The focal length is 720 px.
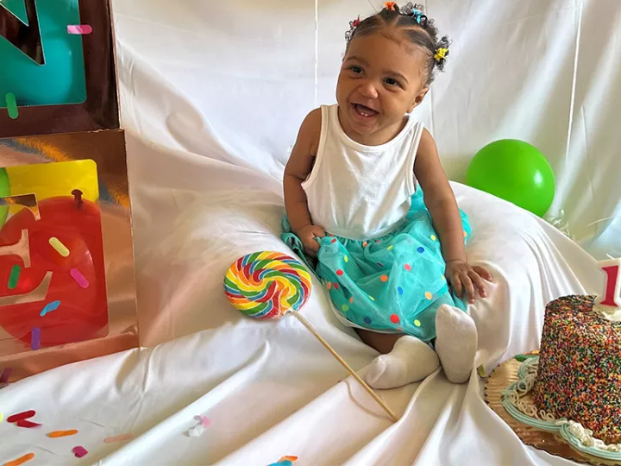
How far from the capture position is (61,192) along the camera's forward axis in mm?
1328

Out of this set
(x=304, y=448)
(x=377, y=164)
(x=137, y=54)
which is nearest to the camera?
(x=304, y=448)

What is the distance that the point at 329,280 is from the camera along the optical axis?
1.60m

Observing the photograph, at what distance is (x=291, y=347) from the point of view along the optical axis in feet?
4.74

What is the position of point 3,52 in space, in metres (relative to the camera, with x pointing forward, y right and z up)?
(1.22, -0.52, 0.30)

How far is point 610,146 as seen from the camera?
2.36 m

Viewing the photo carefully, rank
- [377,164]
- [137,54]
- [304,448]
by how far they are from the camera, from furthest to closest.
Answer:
[137,54] → [377,164] → [304,448]

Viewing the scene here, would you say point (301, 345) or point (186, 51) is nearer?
point (301, 345)

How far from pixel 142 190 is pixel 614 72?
155cm

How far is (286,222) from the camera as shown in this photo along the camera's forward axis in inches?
70.1

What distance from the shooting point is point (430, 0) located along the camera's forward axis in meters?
2.24

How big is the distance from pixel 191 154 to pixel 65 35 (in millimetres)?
727

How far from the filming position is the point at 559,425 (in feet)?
3.99

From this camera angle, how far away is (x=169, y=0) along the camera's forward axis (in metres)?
2.04

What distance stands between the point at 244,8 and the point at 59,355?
1.18 meters

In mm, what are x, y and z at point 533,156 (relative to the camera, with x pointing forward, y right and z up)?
(2185, 687, 235)

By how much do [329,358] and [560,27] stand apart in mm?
1467

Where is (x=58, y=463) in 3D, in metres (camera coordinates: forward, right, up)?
(1.14, -0.40, -0.36)

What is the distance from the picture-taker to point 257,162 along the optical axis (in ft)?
6.98

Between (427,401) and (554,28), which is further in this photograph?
(554,28)

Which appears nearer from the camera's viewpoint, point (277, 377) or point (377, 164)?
point (277, 377)

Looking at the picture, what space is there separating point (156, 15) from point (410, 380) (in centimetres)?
129

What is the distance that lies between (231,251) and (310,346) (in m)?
0.27
